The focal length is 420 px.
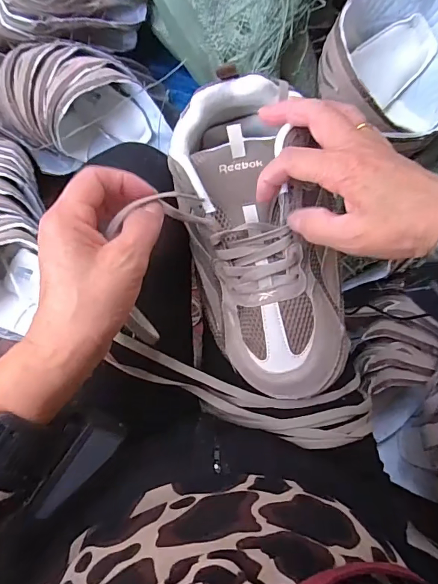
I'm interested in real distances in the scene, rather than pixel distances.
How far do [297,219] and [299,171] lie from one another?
0.034 meters

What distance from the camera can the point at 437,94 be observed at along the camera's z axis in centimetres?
54.9

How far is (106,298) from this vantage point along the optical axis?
9.63 inches

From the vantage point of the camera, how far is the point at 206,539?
0.763 ft

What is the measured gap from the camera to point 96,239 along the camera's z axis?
10.26 inches

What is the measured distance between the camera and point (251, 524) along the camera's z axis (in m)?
0.236

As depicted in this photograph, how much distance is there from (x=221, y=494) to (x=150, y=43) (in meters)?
0.790

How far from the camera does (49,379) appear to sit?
9.35 inches

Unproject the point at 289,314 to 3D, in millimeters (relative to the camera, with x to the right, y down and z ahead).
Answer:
(54, 18, 323)

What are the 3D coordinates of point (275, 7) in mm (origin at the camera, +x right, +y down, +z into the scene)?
(63, -319, 464)

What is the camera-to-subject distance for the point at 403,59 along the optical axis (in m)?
0.550

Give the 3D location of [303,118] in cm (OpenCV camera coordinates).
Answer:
(5.8, -11.9, 28.5)

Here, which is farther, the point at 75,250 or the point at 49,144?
the point at 49,144

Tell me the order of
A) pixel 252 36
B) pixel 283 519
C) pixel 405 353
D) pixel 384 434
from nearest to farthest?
pixel 283 519 < pixel 252 36 < pixel 405 353 < pixel 384 434

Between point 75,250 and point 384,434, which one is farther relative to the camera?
point 384,434

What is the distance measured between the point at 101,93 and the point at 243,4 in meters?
0.377

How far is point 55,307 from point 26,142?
0.635 metres

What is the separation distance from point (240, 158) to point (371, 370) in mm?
511

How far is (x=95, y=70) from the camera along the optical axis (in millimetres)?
665

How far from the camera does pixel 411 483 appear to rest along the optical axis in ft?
2.534

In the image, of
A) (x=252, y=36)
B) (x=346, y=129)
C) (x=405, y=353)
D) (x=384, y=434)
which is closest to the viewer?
(x=346, y=129)

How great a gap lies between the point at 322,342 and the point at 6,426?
0.721 ft
